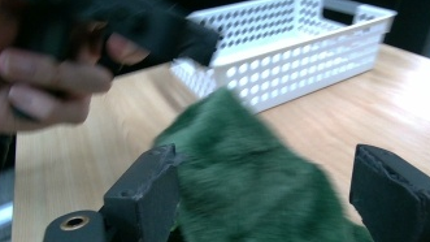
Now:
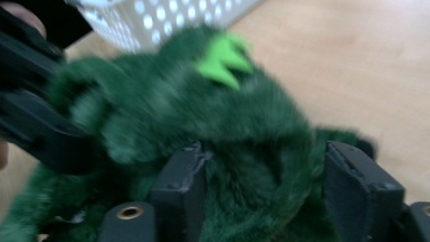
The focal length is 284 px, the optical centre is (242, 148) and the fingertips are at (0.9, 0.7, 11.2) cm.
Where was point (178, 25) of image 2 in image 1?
[252, 92]
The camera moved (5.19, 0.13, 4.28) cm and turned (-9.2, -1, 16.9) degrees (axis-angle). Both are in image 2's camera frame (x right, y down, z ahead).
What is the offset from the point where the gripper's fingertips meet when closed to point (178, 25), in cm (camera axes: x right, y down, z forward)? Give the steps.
Match in image 1: (252, 92)
Lens distortion: small
Corrected for the turn = (252, 92) rotated by (9.2, 1, -16.9) degrees = (233, 42)
Shift in x = 233 - 178 = 55 px
Pixels from centre = 233 - 242 = -9 px
Depth = (focal length * move right - pixels from centre * move ahead) / shift = (284 * 5.19 - (-9) * 4.28) / 55 = (1473.96 - (-38.52)) / 55 = 1512.48 / 55 = 27.5 cm
Right of the camera = (x - centre x) * depth / focal length = (178 - 242) * 27.5 / 284 = -6.2 cm
Down from the camera = (y - centre y) * depth / focal length = (25 - 148) * 27.5 / 284 = -11.9 cm
Offset = (right, down, depth) - fingertips = (-6.2, -11.9, 27.5) - (0.9, 0.7, 11.2) = (-7.1, -12.6, 16.3) cm
Between the fingers? no
